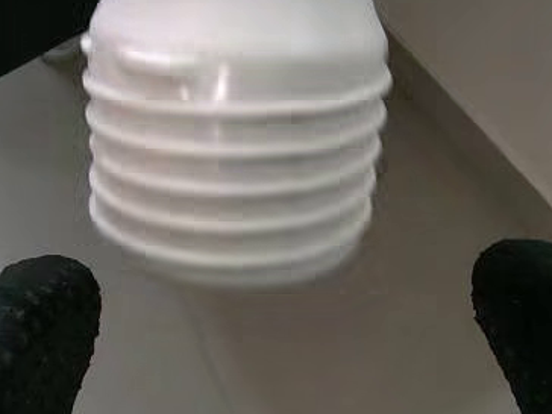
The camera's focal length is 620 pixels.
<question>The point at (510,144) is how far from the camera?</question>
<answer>~1.054 meters.</answer>
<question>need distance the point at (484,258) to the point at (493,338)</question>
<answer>~0.013 meters.</answer>
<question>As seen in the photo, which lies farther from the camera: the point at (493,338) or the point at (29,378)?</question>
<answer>The point at (493,338).</answer>
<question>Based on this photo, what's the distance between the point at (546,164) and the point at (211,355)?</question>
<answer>~0.610 meters.</answer>
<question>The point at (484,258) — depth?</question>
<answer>~0.100 meters.</answer>
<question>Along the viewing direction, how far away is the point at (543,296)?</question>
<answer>~0.084 meters.</answer>
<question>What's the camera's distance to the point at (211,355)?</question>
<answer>~0.867 meters.</answer>
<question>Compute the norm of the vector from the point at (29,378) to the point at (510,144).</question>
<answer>~1.076 meters.</answer>
